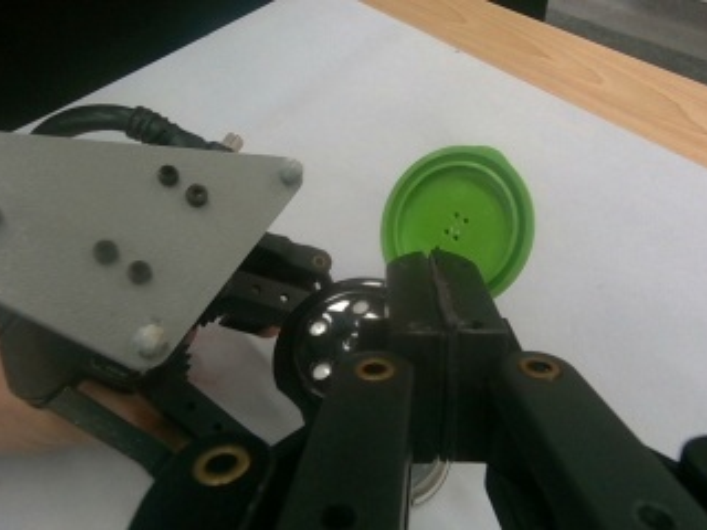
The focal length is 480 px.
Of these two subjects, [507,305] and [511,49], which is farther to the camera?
[511,49]

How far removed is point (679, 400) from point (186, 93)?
0.38m

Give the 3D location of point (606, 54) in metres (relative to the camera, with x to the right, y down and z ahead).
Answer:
(0.200, -0.166, 0.364)

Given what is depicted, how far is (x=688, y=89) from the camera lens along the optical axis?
32.7 cm

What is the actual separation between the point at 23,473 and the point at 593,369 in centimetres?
25.7

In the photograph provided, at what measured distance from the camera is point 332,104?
346 millimetres

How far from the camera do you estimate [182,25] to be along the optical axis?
441 millimetres

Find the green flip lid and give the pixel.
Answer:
(458,219)

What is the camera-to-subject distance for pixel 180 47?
0.44 metres

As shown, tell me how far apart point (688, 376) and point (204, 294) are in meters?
0.20

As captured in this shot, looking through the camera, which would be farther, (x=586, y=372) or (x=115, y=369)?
(x=586, y=372)

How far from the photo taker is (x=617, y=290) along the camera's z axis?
0.724 feet

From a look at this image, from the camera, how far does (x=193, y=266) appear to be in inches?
4.02

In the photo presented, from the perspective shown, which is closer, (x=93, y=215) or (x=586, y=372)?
(x=93, y=215)

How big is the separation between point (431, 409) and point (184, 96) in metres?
0.37

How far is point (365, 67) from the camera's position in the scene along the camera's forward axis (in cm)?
36.7

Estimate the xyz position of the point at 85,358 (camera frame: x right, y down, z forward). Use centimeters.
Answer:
(-7.0, 2.5, 13.0)

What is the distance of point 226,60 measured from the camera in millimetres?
403
